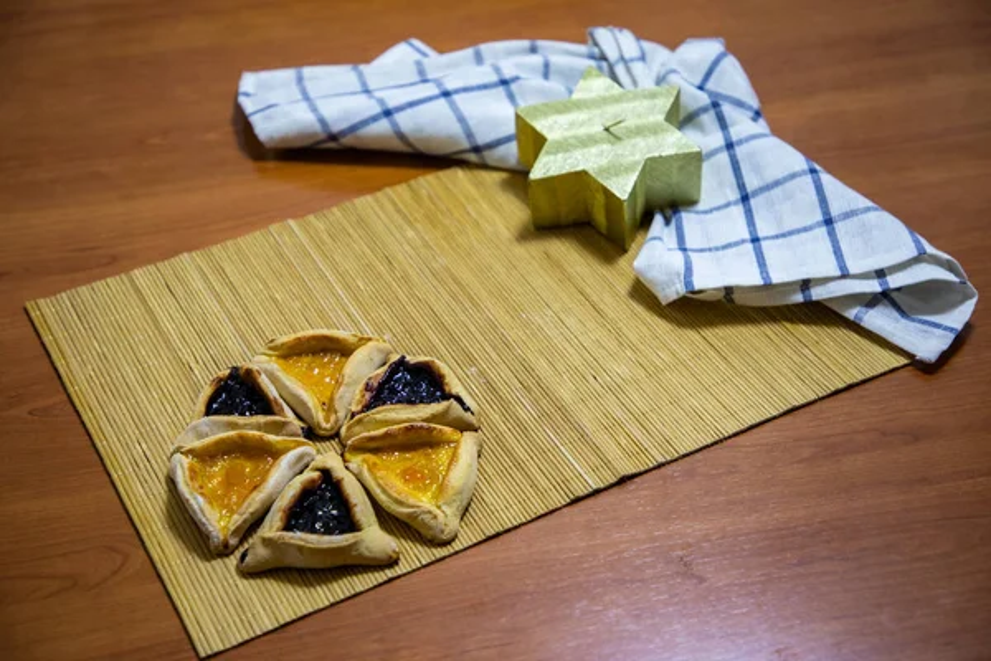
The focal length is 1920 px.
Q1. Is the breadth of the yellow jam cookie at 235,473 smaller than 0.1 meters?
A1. yes

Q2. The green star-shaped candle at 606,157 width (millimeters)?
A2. 91 millimeters

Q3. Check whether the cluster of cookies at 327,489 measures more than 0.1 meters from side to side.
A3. yes

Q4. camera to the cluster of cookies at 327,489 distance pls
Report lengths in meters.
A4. 0.841 meters

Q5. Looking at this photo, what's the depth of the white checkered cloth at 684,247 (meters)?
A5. 0.958 meters

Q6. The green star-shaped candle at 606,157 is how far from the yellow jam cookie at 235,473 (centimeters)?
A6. 25.1 centimeters

